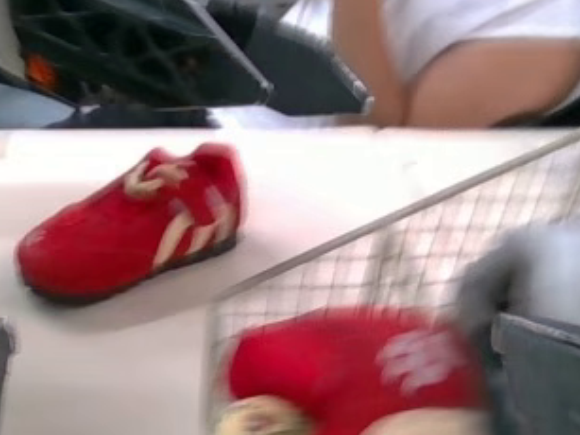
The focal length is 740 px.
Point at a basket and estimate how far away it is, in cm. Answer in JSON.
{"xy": [405, 260], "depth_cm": 28.7}
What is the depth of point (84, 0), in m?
0.205
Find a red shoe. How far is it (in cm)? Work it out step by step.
Position in the image: (170, 216)
Edges: (18, 268), (240, 182)
Apparent span = √((240 − 18)² + (268 − 182)²) = 238 px
True span ≈ 15.7 cm
Distance = focal length × true span / apparent span = 740 × 15.7 / 238 = 48.8 cm
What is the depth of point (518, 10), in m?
0.859
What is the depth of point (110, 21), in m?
0.205
